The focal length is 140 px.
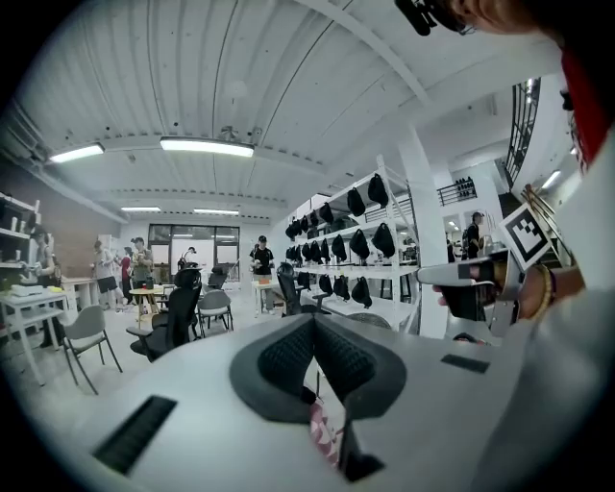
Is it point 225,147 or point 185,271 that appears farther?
point 225,147

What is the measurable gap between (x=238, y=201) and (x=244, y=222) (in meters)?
1.333

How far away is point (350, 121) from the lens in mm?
1541

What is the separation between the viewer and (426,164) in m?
1.138

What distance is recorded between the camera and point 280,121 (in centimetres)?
151.3

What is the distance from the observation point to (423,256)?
1.150 meters

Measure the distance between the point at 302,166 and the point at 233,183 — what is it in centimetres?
167.9

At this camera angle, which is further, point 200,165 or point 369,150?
point 200,165

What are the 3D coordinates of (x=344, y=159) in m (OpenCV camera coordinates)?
(0.550, -1.372, 2.108)

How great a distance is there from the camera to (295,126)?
161.9 centimetres

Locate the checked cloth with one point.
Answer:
(320, 435)

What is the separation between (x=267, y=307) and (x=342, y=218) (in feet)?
8.955

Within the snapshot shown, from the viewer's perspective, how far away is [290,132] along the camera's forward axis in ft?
5.629

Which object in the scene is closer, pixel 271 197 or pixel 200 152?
pixel 200 152

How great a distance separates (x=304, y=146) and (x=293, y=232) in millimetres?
1392

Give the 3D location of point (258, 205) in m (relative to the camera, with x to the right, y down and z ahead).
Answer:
(-1.430, -1.083, 3.834)

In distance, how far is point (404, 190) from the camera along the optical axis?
4.577 feet

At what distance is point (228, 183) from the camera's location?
2.821m
